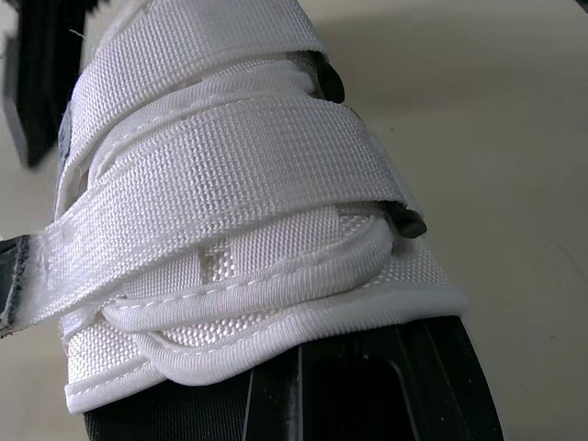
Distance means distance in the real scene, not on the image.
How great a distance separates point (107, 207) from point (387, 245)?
2.08 inches

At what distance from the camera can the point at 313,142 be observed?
0.065m

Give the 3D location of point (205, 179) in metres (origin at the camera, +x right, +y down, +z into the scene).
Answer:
(-0.016, -0.007, 0.062)

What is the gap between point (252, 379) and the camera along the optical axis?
5.7 centimetres

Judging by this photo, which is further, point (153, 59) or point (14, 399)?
point (14, 399)

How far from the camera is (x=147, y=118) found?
0.070 m

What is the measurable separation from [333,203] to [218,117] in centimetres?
2.6

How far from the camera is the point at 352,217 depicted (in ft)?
0.203

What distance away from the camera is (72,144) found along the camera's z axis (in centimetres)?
7.5

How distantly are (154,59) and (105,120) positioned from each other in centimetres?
1.6

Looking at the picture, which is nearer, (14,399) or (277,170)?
(277,170)

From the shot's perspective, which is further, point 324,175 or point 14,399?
point 14,399

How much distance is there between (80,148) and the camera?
0.244 feet

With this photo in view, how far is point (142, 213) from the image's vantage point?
0.211 feet

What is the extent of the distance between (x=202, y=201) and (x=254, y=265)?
0.046 ft

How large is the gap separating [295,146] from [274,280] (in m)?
0.024

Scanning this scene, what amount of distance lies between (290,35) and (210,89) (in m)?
0.022

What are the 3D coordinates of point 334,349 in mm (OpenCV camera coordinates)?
(6, 20, 56)

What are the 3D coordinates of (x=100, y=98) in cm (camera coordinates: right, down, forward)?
(-4.1, -2.5, 7.3)

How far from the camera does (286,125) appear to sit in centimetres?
6.5

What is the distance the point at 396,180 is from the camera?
0.069 meters
